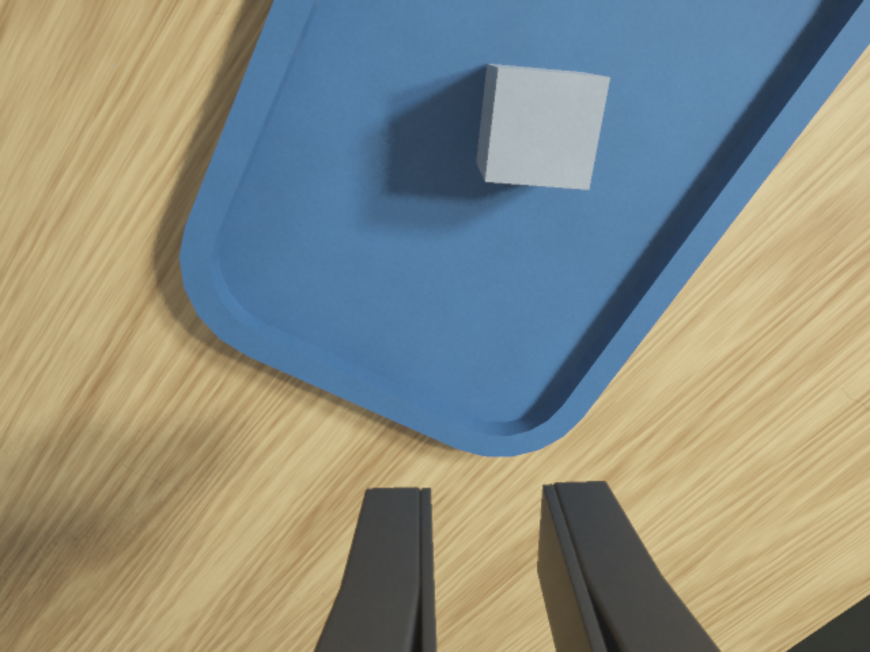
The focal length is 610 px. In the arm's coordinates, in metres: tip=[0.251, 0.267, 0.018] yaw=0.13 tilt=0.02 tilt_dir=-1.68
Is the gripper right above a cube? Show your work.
Cube: pixel (540, 125)
Going straight down, the gripper lands at: (459, 333)
Gap right in the picture ≈ 0.016 m
Gap up in the picture ≈ 0.061 m
Picture right, in the arm's axes = (cos(yaw), sin(yaw)) = (cos(0.13), sin(0.13)) = (0.992, 0.130)
Picture up, in the arm's axes = (-sin(yaw), cos(yaw)) = (-0.130, 0.992)
Move = gap right × picture right + gap up × picture up = 0.016 × (0.992, 0.130) + 0.061 × (-0.130, 0.992) = (0.008, 0.063) m
New position = tip + move = (0.251, 0.267) + (0.008, 0.063) = (0.259, 0.330) m
Length of the move = √(0.008² + 0.063²) = 0.064 m
Lined up (within 0.02 m)? 0.064 ≥ 0.02, so no
